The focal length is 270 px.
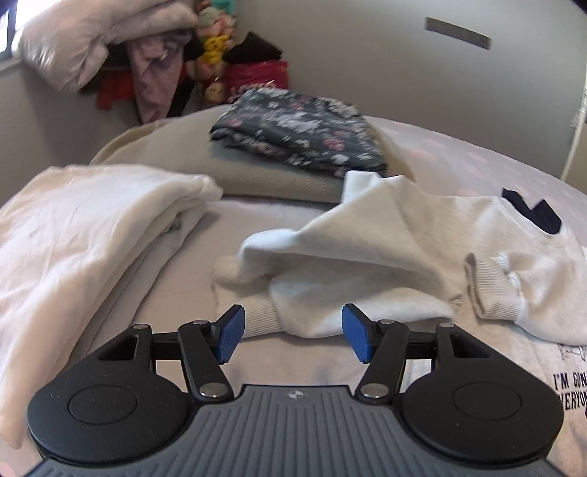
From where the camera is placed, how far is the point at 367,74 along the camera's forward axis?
4.421ft

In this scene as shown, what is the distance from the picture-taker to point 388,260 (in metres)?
0.196

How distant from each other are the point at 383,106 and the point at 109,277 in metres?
1.663

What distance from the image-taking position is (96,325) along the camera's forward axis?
170 mm

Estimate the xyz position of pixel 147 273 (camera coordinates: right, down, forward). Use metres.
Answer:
(-0.143, 0.027, 0.237)

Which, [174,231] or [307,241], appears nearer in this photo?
[307,241]

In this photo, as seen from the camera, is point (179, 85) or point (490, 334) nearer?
point (490, 334)

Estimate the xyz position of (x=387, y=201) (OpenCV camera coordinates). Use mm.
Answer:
(82, -38, 231)

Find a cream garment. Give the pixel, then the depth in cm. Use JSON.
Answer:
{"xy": [91, 228], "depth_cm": 17.0}

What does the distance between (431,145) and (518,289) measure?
55.8 centimetres

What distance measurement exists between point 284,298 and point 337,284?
0.148 feet

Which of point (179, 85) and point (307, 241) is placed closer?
point (307, 241)

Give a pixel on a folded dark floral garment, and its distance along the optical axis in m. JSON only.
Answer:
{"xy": [301, 135], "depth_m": 0.352}

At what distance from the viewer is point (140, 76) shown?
0.856m

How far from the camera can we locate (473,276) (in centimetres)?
25.1

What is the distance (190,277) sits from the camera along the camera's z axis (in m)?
0.260

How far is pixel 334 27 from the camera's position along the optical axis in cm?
122.6

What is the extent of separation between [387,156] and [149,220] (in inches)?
12.40

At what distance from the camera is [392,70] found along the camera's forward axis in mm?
1290
